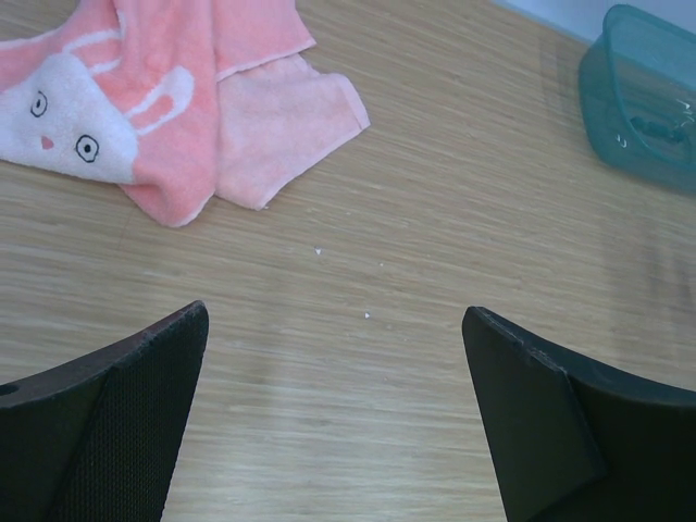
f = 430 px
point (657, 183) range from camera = 62 cm
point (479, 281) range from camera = 46 cm
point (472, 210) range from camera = 48 cm
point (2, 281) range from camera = 31 cm
